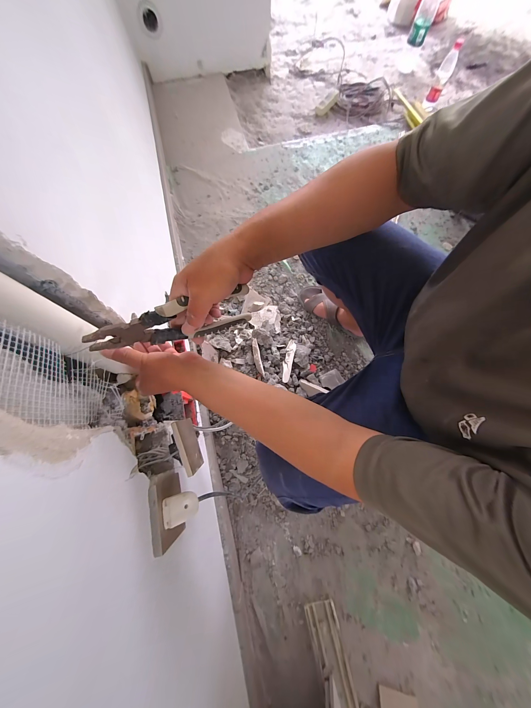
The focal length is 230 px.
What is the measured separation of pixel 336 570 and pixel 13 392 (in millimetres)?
787

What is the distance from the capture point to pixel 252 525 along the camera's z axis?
2.054 ft

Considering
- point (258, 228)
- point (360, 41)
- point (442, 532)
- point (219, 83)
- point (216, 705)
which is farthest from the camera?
point (360, 41)

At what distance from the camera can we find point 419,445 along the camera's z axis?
234mm

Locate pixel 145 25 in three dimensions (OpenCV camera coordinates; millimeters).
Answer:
(-551, -1504, 1041)

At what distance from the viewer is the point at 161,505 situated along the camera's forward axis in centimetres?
32.0

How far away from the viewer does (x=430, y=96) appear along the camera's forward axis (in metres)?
1.112

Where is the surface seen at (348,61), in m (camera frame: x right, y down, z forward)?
(0.469, -1.650, 1.282)

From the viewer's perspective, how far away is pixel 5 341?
193 mm

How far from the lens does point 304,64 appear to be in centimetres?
132.3

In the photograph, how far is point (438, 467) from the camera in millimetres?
197

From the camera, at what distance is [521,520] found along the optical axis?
148 millimetres

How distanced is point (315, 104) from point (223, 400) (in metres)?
1.688

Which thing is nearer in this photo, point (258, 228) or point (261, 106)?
point (258, 228)

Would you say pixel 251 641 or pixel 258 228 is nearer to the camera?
pixel 258 228

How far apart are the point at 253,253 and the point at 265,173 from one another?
1025 millimetres

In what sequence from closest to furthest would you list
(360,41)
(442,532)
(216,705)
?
(442,532) < (216,705) < (360,41)

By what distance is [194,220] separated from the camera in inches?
36.94

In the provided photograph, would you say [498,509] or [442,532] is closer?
[498,509]

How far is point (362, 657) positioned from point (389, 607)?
0.129 m

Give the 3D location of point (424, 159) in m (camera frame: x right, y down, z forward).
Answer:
(0.163, -0.198, 0.232)

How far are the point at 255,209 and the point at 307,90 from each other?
0.930 metres

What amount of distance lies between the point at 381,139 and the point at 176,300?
4.443 ft
